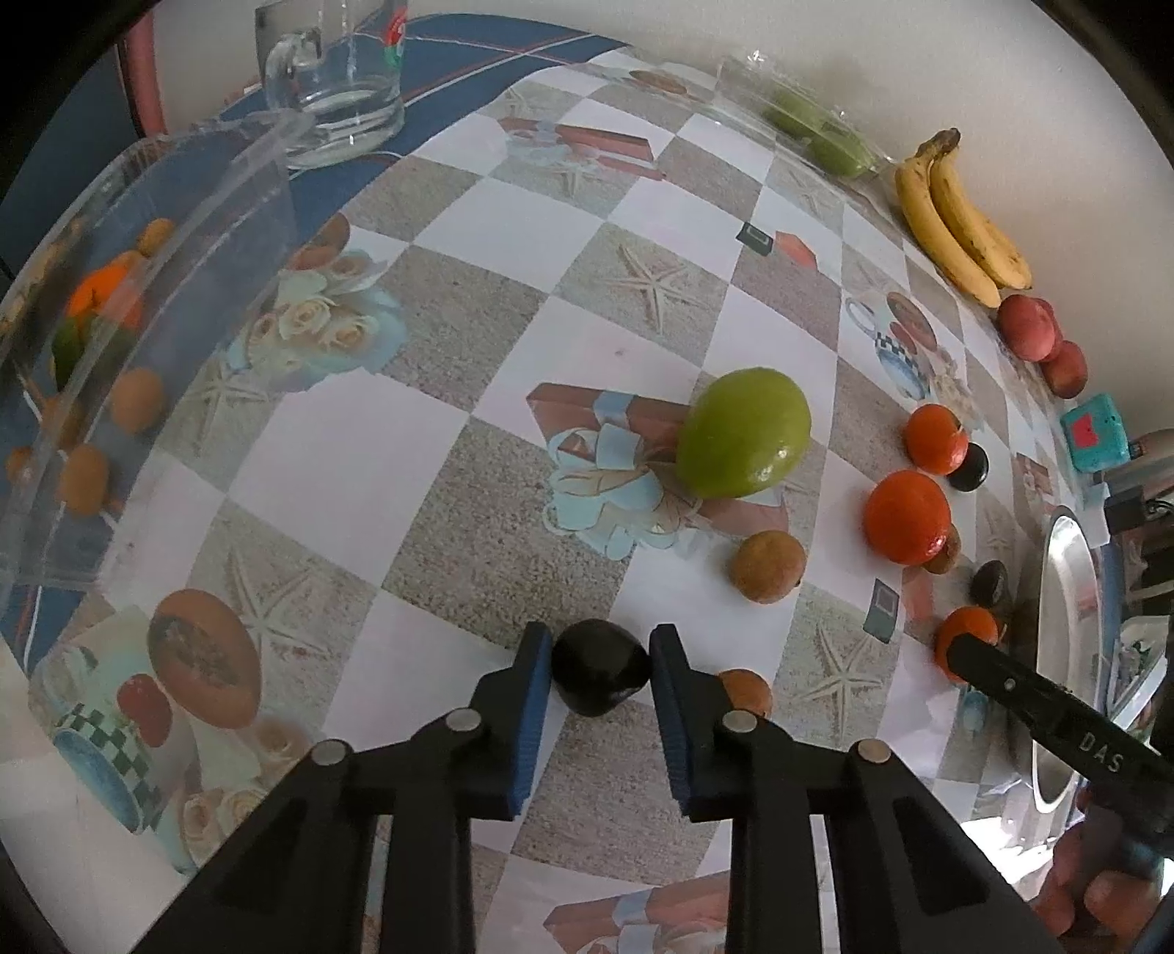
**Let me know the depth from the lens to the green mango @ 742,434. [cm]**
Close to 12.9 cm.

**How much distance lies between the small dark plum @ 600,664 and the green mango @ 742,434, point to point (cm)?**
Looks like 7.8 cm.

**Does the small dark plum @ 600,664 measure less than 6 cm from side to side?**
Yes

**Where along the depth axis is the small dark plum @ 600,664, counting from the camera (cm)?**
The camera is 11.2 cm from the small dark plum @ 600,664.

